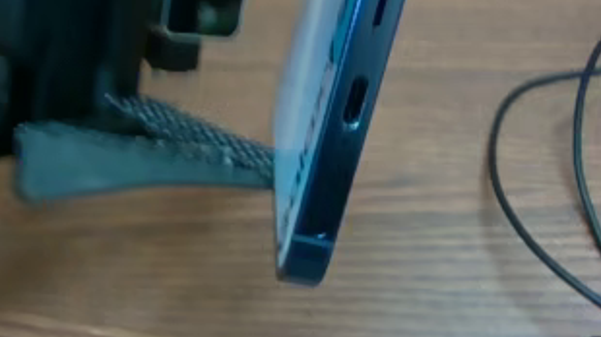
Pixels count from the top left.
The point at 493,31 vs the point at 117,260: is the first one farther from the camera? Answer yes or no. yes
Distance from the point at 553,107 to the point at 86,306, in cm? roughly 32.1 centimeters
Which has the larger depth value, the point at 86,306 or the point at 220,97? the point at 220,97
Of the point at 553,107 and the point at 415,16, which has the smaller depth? the point at 553,107
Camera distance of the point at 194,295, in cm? roughly 36.8 centimeters
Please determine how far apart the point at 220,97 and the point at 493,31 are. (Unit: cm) roughly 20.7 centimeters
